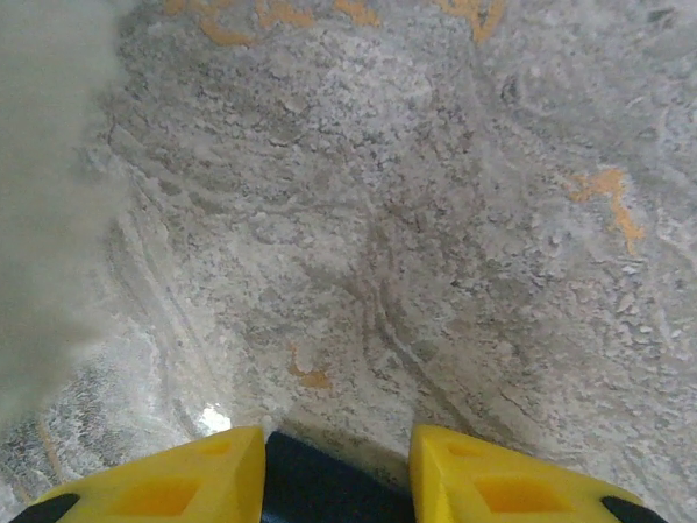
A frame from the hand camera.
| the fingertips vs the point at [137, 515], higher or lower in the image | higher |
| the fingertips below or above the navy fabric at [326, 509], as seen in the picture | above |
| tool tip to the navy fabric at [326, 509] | 11 mm |
